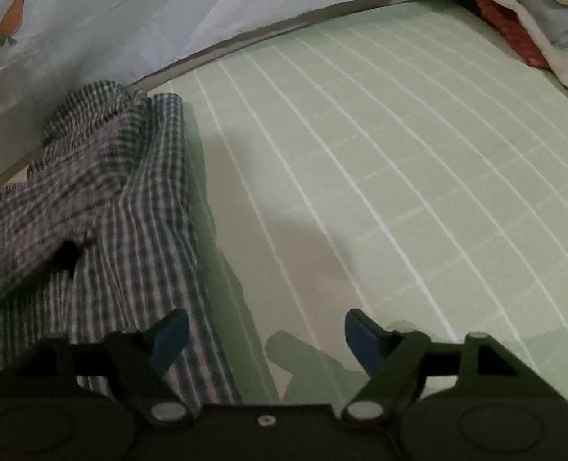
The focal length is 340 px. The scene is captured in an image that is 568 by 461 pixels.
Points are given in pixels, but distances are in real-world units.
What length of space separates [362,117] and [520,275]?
19.8 centimetres

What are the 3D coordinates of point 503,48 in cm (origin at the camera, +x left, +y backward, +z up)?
(-30.6, -33.7, 25.1)

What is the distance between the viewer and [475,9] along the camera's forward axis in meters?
0.399

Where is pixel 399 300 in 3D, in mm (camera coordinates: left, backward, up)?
(-72, -196, -43)

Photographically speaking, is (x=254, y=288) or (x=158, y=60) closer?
(x=254, y=288)

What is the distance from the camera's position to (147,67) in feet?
1.178

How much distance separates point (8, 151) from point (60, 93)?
5.68 inches

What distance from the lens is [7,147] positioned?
14.26 inches

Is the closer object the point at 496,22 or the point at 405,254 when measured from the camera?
the point at 405,254

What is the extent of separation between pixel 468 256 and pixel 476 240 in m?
0.015

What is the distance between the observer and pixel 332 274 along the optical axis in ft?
0.707

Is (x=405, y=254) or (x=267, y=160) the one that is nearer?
(x=405, y=254)

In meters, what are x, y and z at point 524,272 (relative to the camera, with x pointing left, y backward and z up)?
(-0.161, -0.179, -0.027)

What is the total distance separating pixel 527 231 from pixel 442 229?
2.70 inches

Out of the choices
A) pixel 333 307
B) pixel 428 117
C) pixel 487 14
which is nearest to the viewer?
pixel 333 307

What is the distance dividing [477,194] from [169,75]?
1.251 ft

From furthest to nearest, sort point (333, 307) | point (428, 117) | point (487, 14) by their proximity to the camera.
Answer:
point (487, 14) > point (428, 117) > point (333, 307)

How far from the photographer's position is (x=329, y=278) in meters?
0.214

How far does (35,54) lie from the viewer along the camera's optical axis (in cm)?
27.3

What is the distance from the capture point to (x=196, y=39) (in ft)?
1.147

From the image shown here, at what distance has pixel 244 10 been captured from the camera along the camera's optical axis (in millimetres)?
334

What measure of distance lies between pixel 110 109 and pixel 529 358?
0.471 metres

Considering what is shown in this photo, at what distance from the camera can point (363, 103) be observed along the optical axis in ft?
1.011
